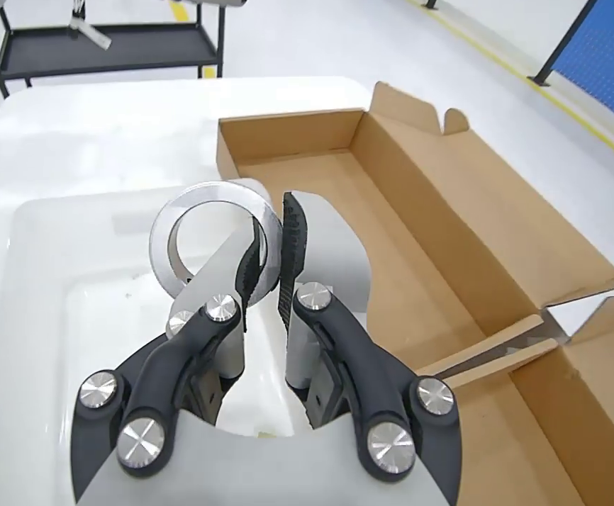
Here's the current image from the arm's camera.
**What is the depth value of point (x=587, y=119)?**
Around 209.4 centimetres.

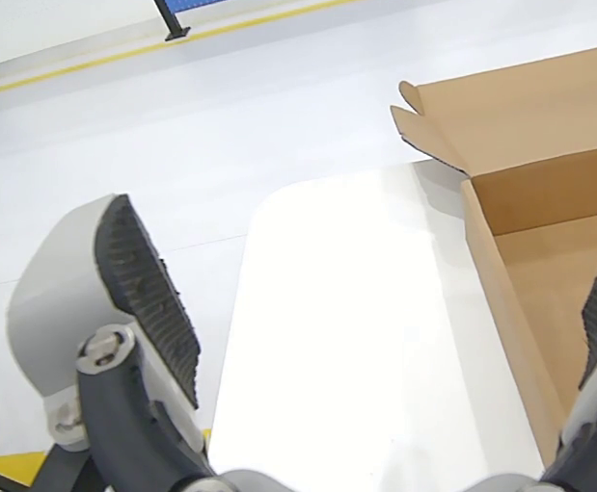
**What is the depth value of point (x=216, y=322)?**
Around 126.3 centimetres.

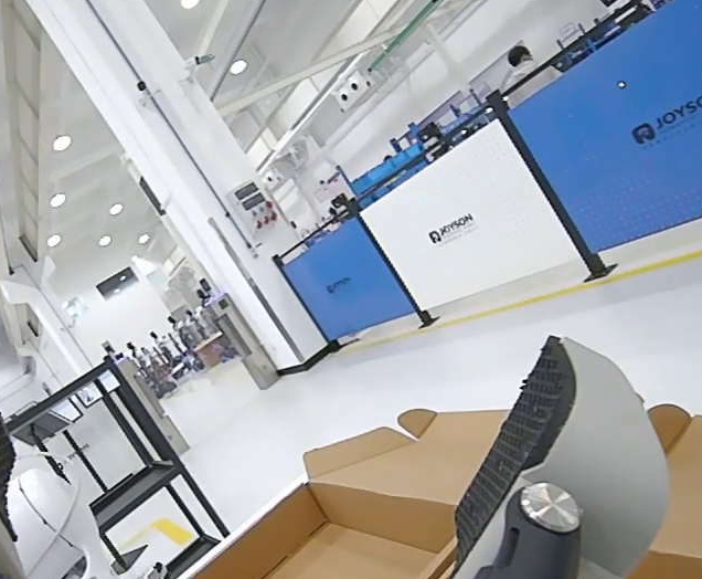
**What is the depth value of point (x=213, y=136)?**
Around 314.3 centimetres.

